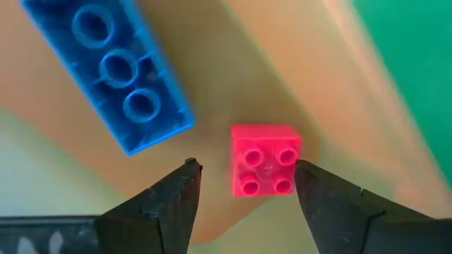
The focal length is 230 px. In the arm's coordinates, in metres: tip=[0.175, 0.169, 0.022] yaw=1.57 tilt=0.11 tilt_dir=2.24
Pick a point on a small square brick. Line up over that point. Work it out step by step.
Small square brick: at (265, 159)
Spot straight below the gripper: (249, 168)
Gap right in the picture ≈ 0.008 m
Gap up in the picture ≈ 0.004 m
Picture right, in the arm's axes = (cos(yaw), sin(yaw)) = (cos(1.57), sin(1.57)) = (0.001, 1.000)
Picture up, in the arm's axes = (-sin(yaw), cos(yaw)) = (-1.000, 0.001)
Move = gap right × picture right + gap up × picture up = 0.008 × (0.001, 1.000) + 0.004 × (-1.000, 0.001) = (-0.004, 0.008) m
Goal = tip + move = (0.175, 0.169) + (-0.004, 0.008) = (0.171, 0.177) m
Distance to move = √((-0.004)² + 0.008²) = 0.009 m
Lined up before the move (within 0.02 m)? 0.009 < 0.02, so yes
